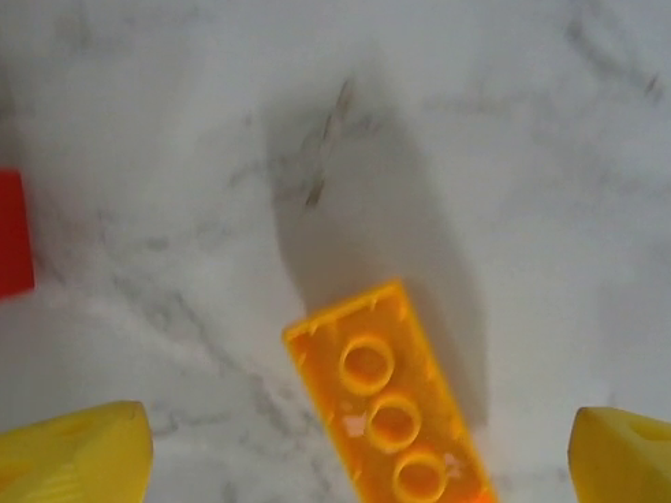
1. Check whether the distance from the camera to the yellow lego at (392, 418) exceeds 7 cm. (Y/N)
Y
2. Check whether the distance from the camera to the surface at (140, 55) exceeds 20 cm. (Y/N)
N
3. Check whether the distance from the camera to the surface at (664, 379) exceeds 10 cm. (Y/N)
Y
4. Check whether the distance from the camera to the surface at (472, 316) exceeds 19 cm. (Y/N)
N
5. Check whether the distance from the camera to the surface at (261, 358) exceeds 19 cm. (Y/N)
N
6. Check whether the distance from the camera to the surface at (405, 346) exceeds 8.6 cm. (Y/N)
Y
